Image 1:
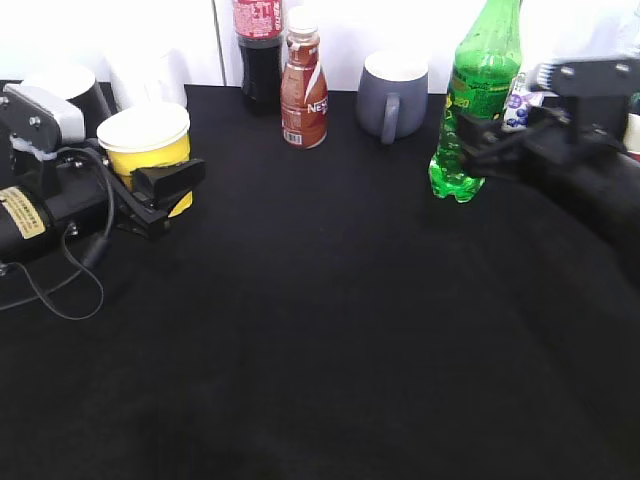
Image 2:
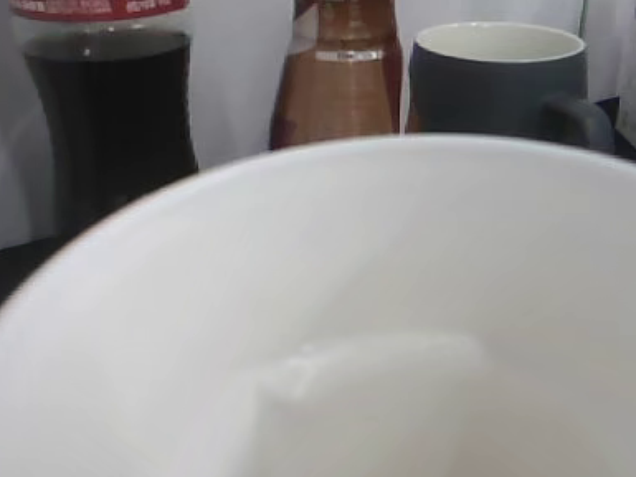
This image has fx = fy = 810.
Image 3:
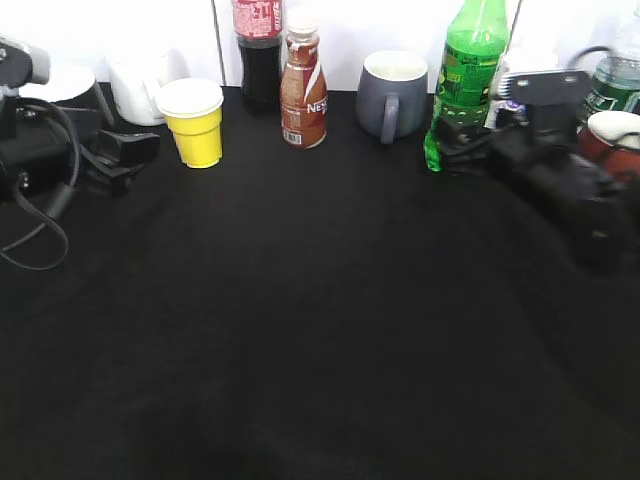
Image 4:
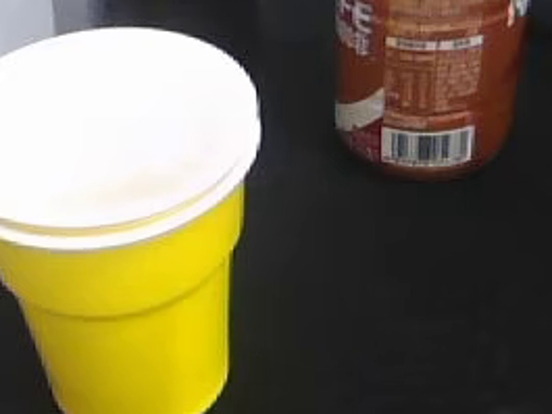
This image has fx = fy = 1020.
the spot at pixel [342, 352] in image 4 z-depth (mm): 266
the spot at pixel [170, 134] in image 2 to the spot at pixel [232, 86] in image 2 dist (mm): 94
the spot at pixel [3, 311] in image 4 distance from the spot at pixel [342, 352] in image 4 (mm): 94
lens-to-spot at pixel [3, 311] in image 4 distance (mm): 279
